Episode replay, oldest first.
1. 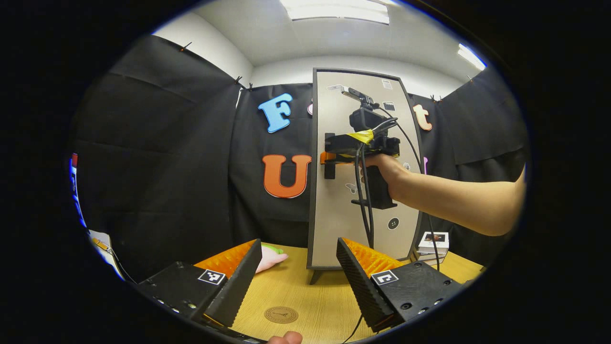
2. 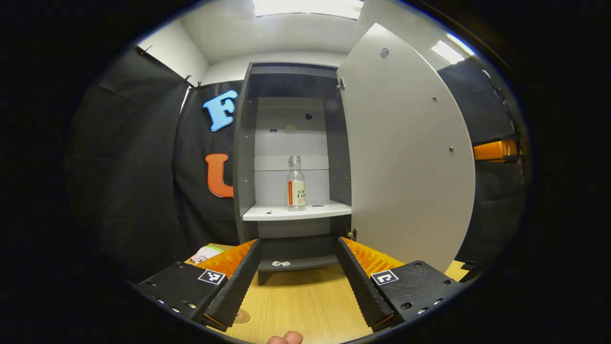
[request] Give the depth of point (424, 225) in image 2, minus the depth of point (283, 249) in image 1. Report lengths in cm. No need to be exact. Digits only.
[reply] -59
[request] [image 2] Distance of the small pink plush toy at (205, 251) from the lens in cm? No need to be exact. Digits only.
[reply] 47
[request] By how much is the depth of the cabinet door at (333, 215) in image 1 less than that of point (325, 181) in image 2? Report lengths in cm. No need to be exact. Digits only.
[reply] 28
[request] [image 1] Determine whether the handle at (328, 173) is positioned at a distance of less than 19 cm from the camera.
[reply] no
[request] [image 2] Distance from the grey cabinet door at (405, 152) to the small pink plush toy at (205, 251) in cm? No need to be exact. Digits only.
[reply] 77
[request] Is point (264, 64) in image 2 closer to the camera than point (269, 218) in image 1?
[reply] yes
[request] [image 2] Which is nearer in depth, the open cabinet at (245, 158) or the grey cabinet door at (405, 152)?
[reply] grey cabinet door
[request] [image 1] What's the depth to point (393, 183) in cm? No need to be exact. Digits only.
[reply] 22
